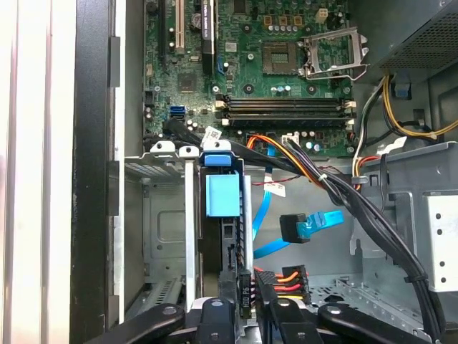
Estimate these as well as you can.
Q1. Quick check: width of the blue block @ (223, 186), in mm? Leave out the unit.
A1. 21

